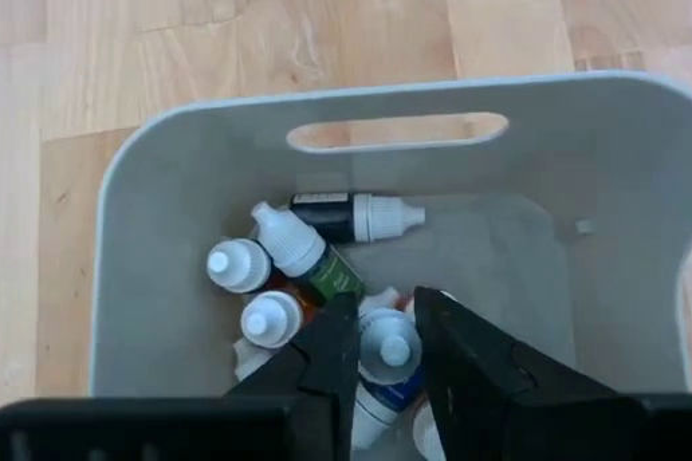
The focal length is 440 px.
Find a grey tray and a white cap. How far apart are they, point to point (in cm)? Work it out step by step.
Grey tray: pixel (179, 180), depth ≈ 12.2 cm
White cap: pixel (382, 330), depth ≈ 9.5 cm
Gap in the image plane ≈ 6.5 cm
Depth gap = 12.2 - 9.5 = 2.7 cm
Total distance = √(gap in the image plane² + depth gap²) = √(6.5² + 2.7²) = 7.0 cm
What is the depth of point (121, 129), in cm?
19.8
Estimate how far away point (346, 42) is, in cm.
19.4
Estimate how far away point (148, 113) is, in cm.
19.8
